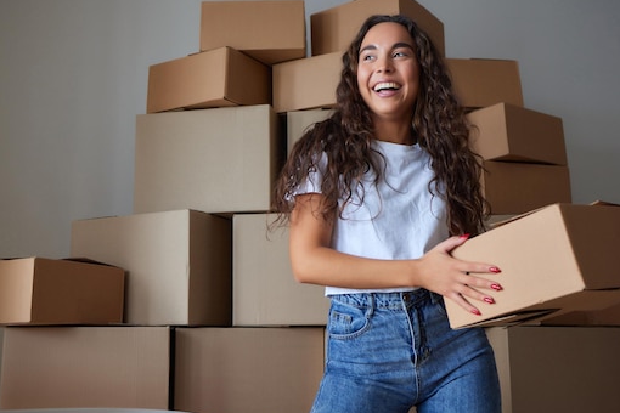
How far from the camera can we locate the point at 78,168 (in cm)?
246

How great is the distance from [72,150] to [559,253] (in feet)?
6.32

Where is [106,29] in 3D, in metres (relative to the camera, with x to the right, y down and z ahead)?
(-0.71, -0.61, 2.55)

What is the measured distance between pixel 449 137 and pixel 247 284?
0.80m

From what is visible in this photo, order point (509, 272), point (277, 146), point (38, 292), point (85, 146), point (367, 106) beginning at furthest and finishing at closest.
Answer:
point (85, 146) > point (277, 146) > point (38, 292) > point (367, 106) > point (509, 272)

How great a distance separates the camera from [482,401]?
1.07 m

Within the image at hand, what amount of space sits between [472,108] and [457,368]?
3.74 ft

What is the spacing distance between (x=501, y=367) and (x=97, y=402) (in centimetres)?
95

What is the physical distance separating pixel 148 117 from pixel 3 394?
31.7 inches

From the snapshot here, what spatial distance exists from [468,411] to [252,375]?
2.78 feet

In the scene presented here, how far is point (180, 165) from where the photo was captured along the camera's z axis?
199 cm

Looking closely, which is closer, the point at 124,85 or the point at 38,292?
the point at 38,292

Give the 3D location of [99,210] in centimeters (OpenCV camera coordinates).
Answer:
(-70, 1, 244)

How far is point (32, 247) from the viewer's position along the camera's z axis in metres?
2.39

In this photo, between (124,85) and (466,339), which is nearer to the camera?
(466,339)

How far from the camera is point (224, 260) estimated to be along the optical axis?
203 centimetres

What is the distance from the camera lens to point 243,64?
2.06m

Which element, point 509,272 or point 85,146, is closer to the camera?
point 509,272

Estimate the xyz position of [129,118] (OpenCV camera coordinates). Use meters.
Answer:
(-0.61, -0.30, 2.50)

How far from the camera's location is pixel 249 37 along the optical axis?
208 cm

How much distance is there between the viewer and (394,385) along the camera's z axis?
1.06 metres

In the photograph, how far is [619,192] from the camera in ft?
8.82

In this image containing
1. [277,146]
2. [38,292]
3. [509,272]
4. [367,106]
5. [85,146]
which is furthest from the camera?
[85,146]
